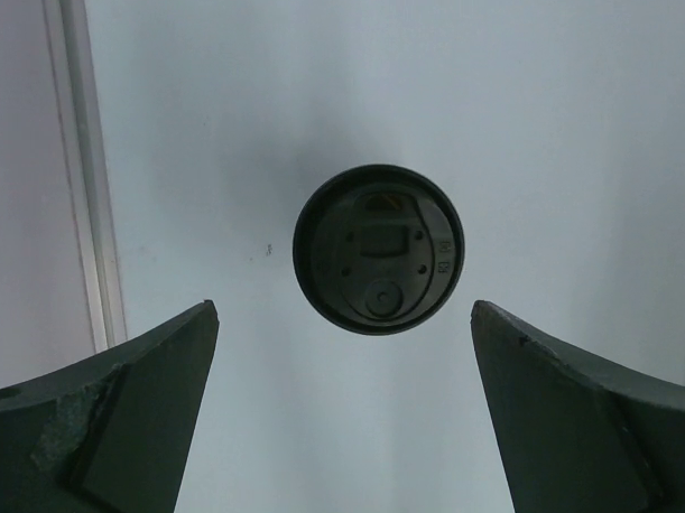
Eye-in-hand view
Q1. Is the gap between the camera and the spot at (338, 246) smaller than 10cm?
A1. No

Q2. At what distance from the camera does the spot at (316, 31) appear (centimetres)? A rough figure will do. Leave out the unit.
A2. 28

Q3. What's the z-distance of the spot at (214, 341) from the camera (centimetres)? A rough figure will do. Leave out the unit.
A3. 15

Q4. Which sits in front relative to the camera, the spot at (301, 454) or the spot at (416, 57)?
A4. spot at (416, 57)

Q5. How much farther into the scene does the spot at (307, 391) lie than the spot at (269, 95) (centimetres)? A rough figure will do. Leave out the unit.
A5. 4

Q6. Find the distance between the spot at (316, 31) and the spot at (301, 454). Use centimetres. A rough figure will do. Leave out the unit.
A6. 30

